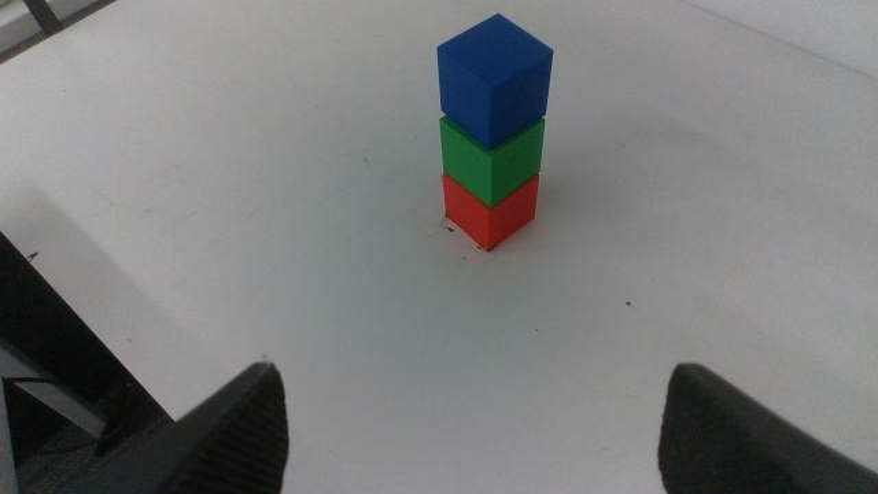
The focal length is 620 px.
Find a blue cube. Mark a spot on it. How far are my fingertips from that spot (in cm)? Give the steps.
Where the fingertips would meet: at (473, 411), depth ≈ 11.9 cm
Blue cube: at (495, 61), depth ≈ 35.5 cm
Ahead = object depth - fingertip depth = 35.5 - 11.9 = 23.6 cm
Right of the fingertips ≈ 2.6 cm
Down from the fingertips ≈ -13.7 cm
Straight-line distance = sqrt(ahead^2 + right^2 + down^2) = sqrt(23.6^2 + 2.6^2 + (-13.7)^2) = 27.4 cm
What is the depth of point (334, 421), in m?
0.401
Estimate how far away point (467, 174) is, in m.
0.419
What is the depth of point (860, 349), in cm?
41.0
